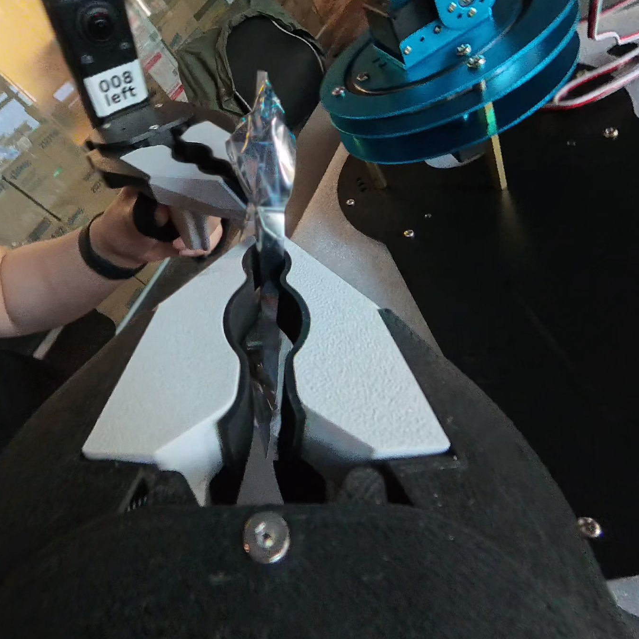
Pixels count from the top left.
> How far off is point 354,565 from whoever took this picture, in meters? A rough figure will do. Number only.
0.05
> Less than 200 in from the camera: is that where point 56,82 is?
yes
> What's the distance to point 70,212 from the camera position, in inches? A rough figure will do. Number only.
78
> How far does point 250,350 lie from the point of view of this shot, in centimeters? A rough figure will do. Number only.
14
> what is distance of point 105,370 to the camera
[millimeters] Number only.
76
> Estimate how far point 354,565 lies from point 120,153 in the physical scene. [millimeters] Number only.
241
